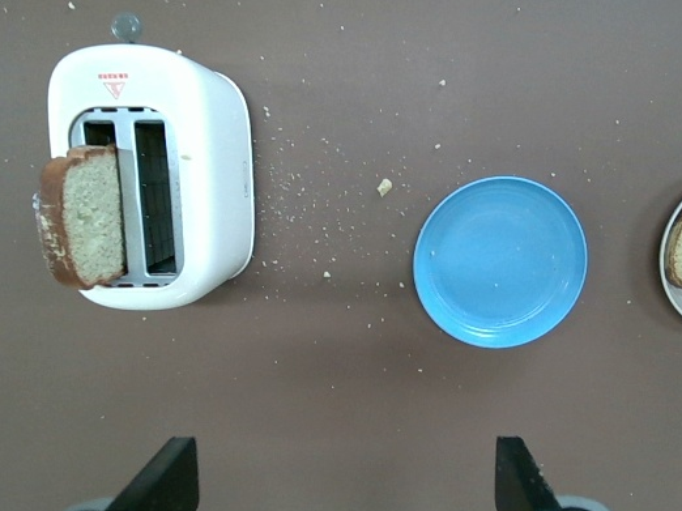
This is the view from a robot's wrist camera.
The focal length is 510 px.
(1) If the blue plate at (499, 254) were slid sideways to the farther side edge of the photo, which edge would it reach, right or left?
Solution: left
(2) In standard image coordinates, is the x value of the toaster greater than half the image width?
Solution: no
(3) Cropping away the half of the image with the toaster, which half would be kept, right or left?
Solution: right
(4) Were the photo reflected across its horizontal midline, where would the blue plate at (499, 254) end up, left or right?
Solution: right
